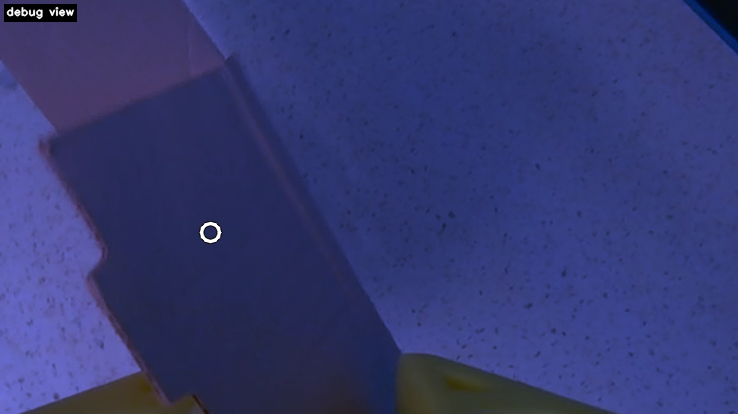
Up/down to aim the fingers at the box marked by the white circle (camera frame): up
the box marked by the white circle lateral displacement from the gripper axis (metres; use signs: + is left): 0.014
